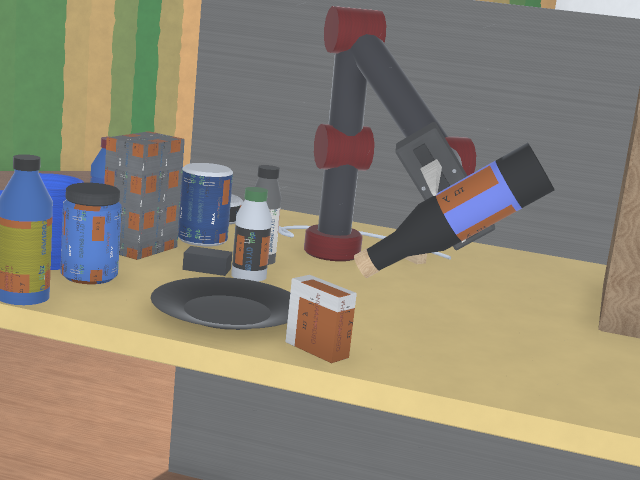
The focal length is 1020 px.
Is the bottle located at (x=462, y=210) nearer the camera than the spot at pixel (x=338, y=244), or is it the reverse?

The bottle located at (x=462, y=210).

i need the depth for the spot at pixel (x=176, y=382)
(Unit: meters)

2.05 metres.

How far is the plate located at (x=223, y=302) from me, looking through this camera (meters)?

1.25 metres.

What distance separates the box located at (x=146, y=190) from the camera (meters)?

1.38 metres.

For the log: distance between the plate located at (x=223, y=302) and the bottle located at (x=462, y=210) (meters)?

0.33 metres.

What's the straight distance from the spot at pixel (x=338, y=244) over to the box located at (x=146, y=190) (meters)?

0.29 metres.

